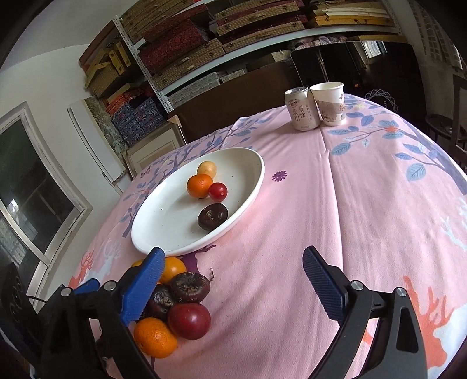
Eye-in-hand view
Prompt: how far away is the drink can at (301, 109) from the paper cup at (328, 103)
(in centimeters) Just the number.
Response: 5.9

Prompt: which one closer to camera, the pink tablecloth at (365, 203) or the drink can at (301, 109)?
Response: pink tablecloth

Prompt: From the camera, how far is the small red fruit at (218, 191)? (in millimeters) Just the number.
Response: 265

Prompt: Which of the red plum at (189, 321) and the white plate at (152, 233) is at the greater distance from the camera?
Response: white plate

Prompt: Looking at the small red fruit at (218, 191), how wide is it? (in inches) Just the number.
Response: 1.1

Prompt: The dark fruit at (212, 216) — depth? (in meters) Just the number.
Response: 0.225

